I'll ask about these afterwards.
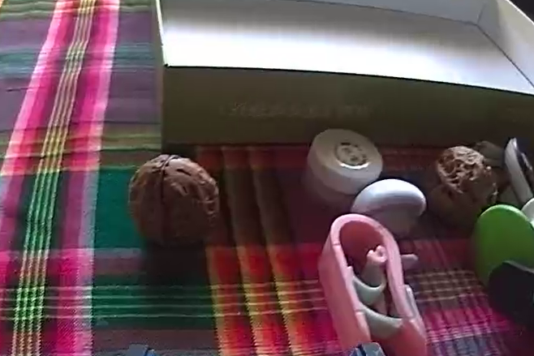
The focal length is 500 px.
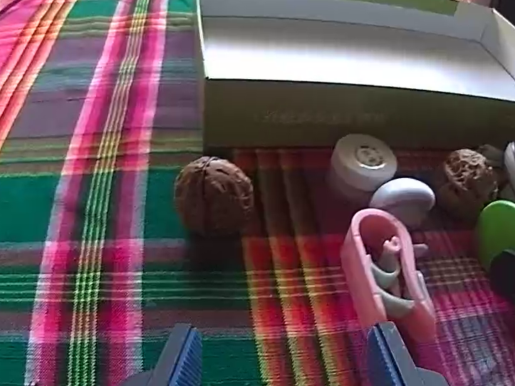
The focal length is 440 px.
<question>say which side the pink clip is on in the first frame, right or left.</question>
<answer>Right</answer>
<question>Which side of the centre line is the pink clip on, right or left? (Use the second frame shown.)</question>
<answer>Right</answer>
